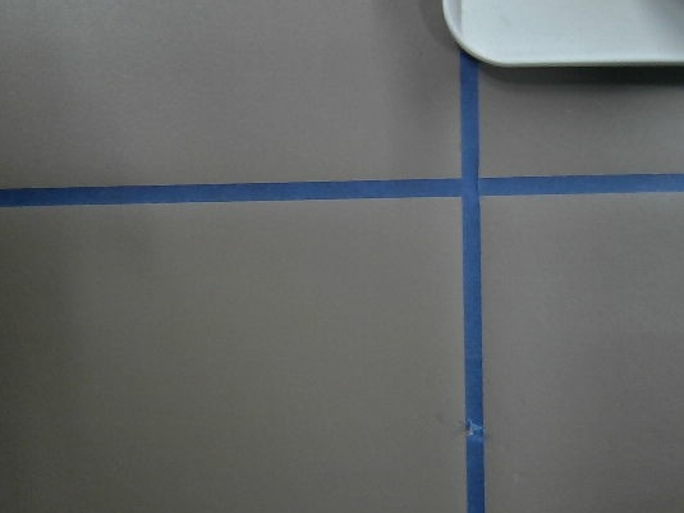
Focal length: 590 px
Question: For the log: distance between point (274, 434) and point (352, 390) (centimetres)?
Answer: Somewhere around 5.1 centimetres.

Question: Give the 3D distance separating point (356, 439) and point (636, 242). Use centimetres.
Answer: It comes to 18.9 centimetres.

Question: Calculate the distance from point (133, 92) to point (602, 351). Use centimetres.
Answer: I'd say 29.7 centimetres.

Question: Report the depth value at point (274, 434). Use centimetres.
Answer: Point (274, 434) sits about 33.5 centimetres away.

